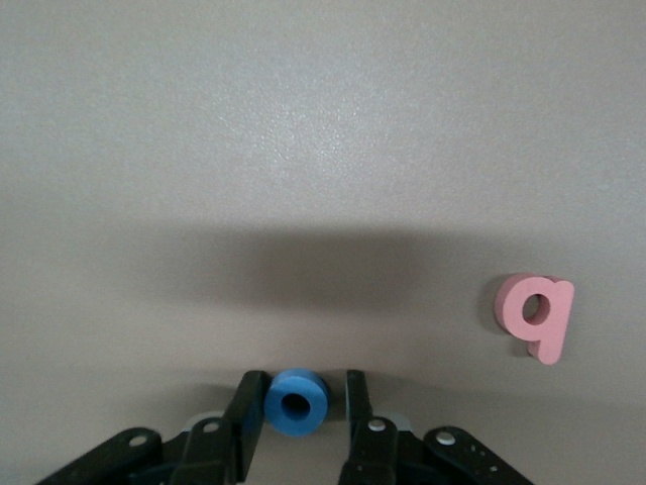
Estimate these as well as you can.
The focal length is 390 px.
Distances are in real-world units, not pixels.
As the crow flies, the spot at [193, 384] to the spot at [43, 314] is 6.6 cm.
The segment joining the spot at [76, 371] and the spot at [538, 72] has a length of 21.3 cm.
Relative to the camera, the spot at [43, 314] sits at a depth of 15.5 cm.
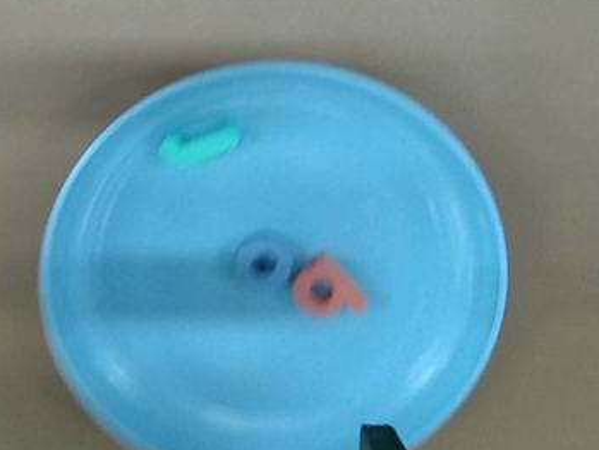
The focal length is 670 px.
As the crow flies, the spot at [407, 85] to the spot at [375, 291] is 9.3 cm.
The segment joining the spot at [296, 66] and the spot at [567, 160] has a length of 13.1 cm.
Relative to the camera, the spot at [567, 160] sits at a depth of 30.8 cm.
